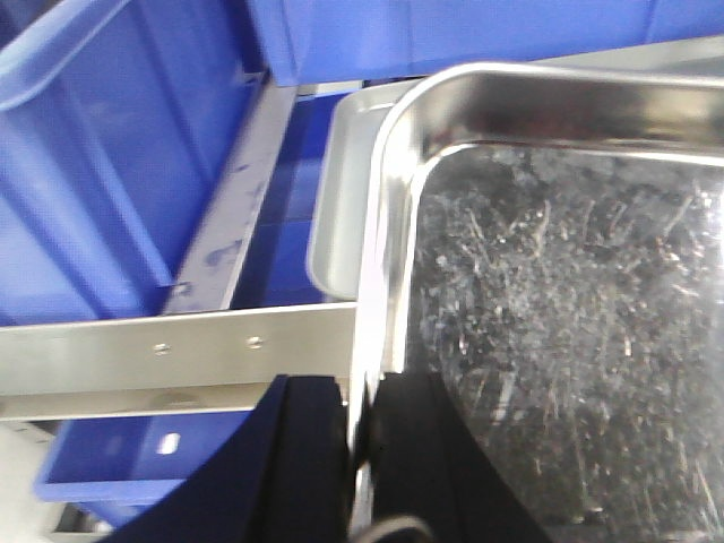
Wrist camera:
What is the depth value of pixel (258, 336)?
about 335 millimetres
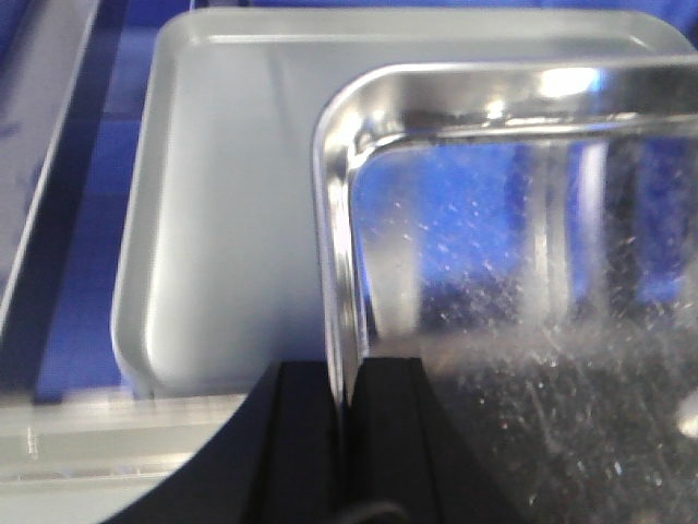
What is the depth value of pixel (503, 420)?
about 154 millimetres
